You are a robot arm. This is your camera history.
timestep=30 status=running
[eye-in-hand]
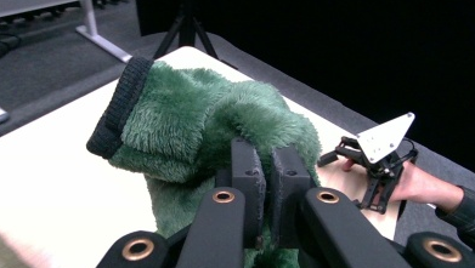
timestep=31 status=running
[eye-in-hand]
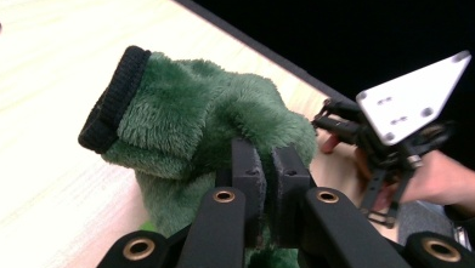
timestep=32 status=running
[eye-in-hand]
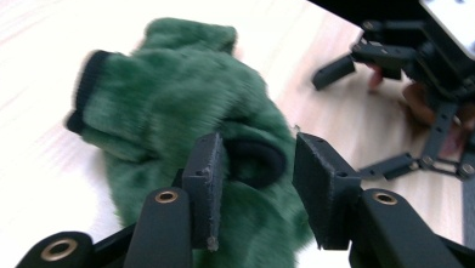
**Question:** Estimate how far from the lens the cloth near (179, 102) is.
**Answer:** Roughly 0.14 meters.

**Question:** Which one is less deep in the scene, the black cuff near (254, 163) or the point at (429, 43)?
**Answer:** The nearer one is the black cuff near (254, 163).

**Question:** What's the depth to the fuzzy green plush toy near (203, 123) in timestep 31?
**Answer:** Close to 0.11 meters.

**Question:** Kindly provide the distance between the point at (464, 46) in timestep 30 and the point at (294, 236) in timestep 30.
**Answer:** It's about 1.34 meters.

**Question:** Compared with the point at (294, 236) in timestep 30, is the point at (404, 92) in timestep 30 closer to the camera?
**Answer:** no

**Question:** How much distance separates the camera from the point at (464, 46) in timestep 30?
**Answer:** Maybe 1.04 meters.

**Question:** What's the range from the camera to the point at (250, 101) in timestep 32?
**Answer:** Maybe 0.15 meters.

